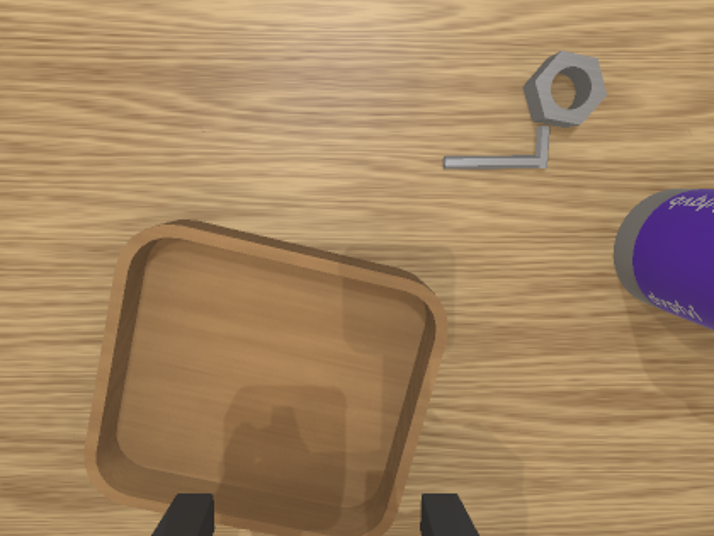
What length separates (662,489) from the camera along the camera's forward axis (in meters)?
0.26

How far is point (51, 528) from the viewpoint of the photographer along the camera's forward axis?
9.49 inches

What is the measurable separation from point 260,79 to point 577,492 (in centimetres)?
24.0

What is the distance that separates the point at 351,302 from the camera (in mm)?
227

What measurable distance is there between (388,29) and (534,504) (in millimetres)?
228

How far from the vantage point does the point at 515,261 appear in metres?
0.23

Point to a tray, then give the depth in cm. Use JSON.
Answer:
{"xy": [262, 382], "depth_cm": 23.1}

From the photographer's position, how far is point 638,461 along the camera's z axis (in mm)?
252

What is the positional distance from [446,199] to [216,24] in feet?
0.39

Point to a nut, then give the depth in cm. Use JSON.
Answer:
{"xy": [582, 82], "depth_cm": 21.3}

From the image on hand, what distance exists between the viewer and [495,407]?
24.3 cm

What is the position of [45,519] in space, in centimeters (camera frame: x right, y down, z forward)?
(-14.8, 11.9, 24.0)

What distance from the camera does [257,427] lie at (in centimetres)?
23.5

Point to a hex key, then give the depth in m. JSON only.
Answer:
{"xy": [505, 160], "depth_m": 0.219}

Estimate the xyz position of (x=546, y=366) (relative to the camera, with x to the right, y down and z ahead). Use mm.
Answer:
(87, 46, 241)

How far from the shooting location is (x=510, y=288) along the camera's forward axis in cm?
23.4
